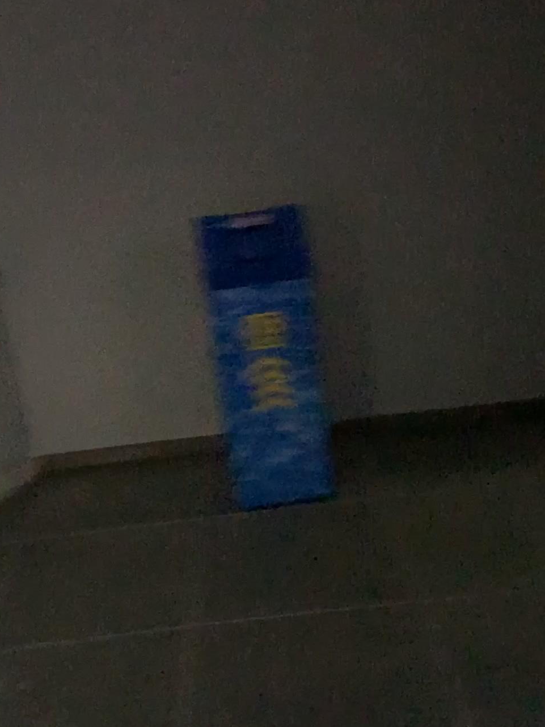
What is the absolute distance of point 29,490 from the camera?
3.79 metres

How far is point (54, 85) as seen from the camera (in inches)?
141

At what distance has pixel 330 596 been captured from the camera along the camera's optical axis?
270 cm

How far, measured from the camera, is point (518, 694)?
2186 mm

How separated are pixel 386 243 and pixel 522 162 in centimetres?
63

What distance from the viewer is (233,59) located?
3.59 m

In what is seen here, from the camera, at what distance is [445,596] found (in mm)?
2632

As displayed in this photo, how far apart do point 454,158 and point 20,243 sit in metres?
1.81

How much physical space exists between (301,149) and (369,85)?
14.2 inches

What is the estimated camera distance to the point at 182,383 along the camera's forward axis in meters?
3.95

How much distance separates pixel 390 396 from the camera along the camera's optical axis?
400cm

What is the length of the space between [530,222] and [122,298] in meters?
1.72

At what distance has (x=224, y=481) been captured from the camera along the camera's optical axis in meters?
3.47

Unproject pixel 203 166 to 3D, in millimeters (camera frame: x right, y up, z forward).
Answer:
(-282, 802, 3701)

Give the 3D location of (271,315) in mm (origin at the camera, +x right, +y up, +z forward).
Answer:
(-5, 167, 3178)

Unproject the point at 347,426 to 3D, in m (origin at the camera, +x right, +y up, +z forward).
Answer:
(0.33, -0.28, 4.01)

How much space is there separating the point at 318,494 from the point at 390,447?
533mm
